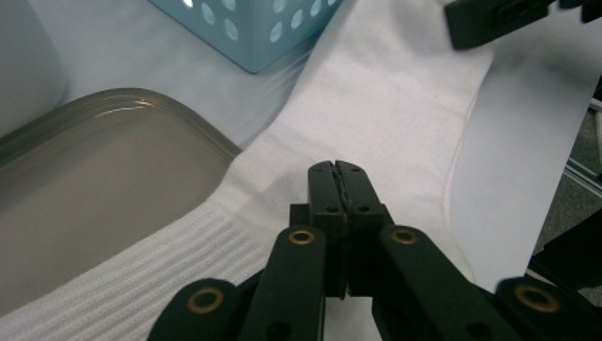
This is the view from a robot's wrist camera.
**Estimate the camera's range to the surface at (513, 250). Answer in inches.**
5.1

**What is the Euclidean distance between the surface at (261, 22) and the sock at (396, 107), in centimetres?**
7.2

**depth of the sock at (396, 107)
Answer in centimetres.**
14.7

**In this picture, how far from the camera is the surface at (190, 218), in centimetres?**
11.6

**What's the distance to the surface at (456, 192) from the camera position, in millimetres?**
139

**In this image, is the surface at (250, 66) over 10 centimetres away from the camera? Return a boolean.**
True

